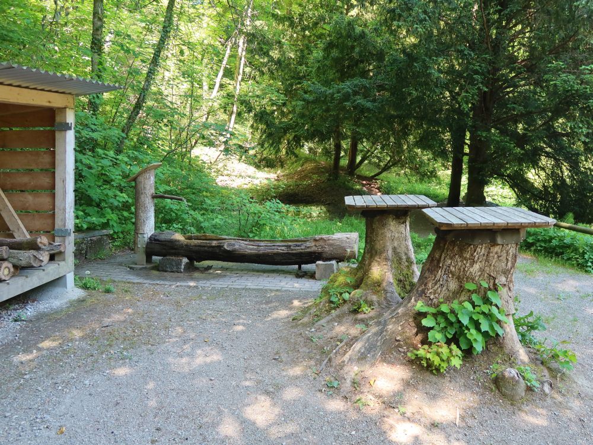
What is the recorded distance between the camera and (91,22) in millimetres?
9547

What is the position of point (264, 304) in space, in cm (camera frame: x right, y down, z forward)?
(-43, 109, 562)

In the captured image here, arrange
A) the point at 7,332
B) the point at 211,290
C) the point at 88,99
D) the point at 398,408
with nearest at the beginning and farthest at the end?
the point at 398,408, the point at 7,332, the point at 211,290, the point at 88,99

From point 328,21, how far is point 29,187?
11.0m

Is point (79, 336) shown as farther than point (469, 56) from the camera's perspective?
No

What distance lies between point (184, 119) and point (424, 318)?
392 inches

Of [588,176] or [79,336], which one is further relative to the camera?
[588,176]

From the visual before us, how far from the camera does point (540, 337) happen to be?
13.9ft

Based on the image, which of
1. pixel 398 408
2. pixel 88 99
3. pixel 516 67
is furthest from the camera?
pixel 516 67

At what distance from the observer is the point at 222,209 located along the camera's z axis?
10.3 metres

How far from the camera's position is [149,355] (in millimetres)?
3980

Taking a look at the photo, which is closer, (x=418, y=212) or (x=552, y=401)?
(x=552, y=401)

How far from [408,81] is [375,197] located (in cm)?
605

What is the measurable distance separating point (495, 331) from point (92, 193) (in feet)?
23.1

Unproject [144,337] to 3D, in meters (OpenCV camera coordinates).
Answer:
(-1.60, 1.20, 4.41)

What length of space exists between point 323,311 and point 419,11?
7.63 meters

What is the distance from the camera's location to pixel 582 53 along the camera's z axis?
991 centimetres

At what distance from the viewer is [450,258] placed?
3451 mm

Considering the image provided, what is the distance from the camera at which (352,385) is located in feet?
10.8

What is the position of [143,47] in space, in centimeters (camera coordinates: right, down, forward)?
(-370, -423, 1016)

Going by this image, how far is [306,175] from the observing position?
1738 centimetres

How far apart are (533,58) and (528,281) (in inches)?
258

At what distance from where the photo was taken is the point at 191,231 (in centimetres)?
830
